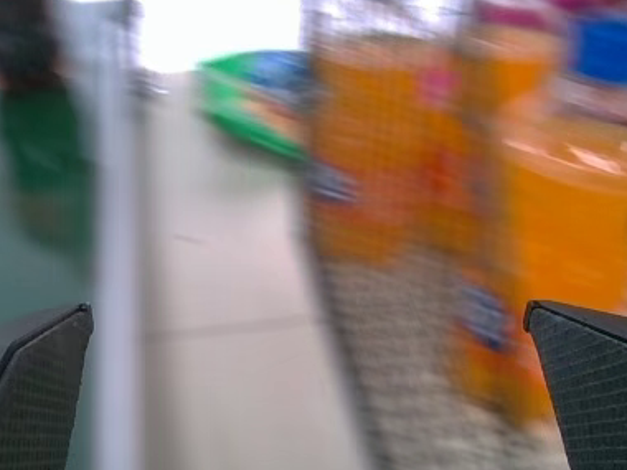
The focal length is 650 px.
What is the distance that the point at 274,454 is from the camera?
0.260 metres

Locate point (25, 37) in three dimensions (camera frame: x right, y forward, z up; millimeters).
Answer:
(-204, 448, 141)

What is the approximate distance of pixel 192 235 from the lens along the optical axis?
388mm

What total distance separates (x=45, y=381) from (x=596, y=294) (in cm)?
20.1

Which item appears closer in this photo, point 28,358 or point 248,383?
point 28,358

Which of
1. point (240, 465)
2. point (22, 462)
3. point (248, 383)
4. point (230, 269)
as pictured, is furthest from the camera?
point (230, 269)

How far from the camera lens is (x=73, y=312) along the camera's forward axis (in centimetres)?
9.3

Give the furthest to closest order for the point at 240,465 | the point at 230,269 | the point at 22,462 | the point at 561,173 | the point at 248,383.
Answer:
the point at 230,269 > the point at 248,383 > the point at 240,465 > the point at 561,173 > the point at 22,462

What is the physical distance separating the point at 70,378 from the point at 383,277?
27.7cm

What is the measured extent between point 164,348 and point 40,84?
0.262 meters

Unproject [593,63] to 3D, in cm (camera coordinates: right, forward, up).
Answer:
(8.5, 20.9, 5.2)

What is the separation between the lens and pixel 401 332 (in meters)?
0.324

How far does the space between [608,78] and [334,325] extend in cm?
17.1

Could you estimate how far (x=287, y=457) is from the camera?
25.9cm

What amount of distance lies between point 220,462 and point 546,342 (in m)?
0.186

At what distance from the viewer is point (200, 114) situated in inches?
21.07

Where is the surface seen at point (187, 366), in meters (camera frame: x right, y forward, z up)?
(-0.059, 0.300, -0.062)

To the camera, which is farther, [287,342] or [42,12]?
[42,12]

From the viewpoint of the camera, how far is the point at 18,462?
0.069 metres

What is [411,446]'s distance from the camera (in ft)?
0.879

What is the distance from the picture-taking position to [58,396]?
0.084 meters

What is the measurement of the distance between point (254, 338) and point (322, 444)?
0.232ft

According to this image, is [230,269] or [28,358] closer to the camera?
[28,358]
